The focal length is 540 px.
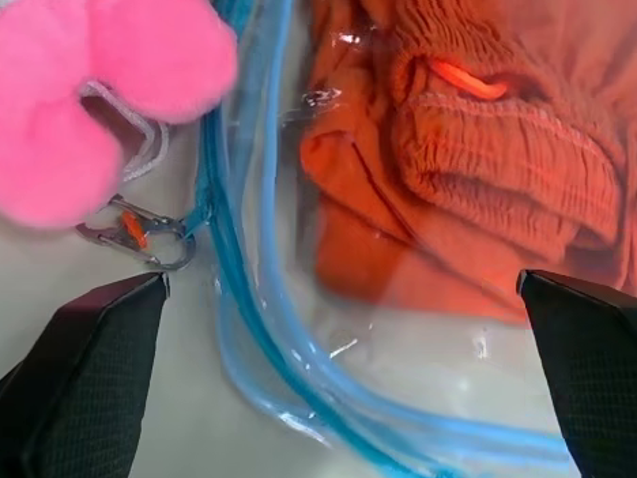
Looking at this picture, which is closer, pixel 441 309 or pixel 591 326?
pixel 591 326

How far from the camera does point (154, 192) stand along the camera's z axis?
0.139m

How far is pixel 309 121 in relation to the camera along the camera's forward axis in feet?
0.506

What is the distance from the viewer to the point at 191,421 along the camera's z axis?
0.120 meters

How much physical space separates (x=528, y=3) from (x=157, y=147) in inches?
5.50

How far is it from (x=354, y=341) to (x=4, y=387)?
96 millimetres

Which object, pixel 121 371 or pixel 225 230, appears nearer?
pixel 121 371

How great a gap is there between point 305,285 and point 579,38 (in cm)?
13.7

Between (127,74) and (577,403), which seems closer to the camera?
(577,403)

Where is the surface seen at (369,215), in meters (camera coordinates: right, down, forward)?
(0.014, -0.006, 0.147)

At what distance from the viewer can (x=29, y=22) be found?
0.118 meters

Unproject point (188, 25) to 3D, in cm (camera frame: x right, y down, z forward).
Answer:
(-3.2, -5.3, 13.2)

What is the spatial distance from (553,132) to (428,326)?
0.071 m

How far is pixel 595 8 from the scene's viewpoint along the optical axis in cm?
20.4

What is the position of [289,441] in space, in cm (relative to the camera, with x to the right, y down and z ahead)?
(-0.7, 4.8, 12.8)

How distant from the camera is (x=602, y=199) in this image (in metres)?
0.170

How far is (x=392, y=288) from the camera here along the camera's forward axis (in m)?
0.152

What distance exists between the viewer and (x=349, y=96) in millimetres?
160

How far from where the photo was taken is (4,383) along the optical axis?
0.059 metres

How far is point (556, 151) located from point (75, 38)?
136mm

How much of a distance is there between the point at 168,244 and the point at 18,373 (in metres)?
0.075
